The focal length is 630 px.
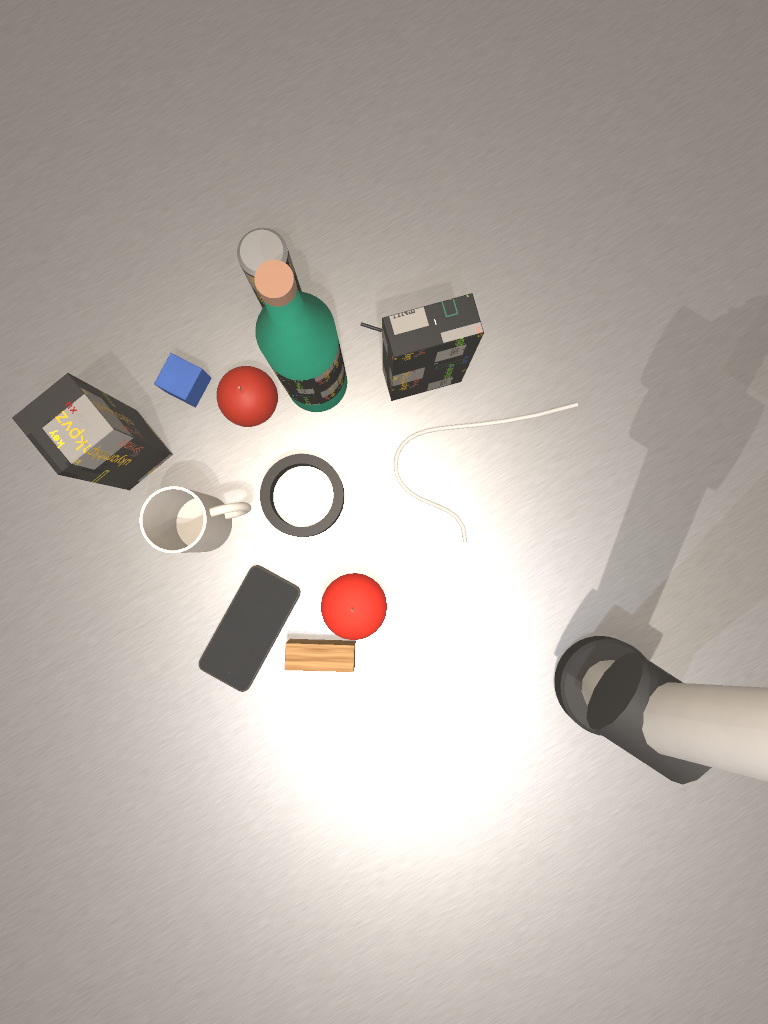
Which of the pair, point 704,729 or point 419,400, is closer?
point 704,729

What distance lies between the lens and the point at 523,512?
769 millimetres

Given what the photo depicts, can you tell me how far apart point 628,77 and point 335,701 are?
2.842 ft

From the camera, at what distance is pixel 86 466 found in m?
0.630

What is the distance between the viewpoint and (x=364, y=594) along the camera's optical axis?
0.698 meters

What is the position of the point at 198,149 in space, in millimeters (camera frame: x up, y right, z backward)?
(459, -235, -794)

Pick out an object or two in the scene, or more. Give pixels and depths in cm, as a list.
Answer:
- block (183,380): 73.6 cm
- bottle (299,340): 55.6 cm

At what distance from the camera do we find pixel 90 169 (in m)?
0.793

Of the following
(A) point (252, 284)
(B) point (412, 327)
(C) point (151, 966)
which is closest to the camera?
(B) point (412, 327)

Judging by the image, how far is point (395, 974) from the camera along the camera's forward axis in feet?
2.428

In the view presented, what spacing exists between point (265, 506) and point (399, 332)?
271 millimetres

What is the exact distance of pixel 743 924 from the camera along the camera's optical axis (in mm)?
743

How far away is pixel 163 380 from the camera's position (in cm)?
73.6

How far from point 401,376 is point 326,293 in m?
0.192

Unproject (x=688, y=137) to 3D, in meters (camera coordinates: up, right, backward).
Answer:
(0.474, 0.386, -0.794)

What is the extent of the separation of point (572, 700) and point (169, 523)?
51.3 centimetres

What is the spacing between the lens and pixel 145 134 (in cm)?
79.5

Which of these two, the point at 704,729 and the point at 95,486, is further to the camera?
the point at 95,486
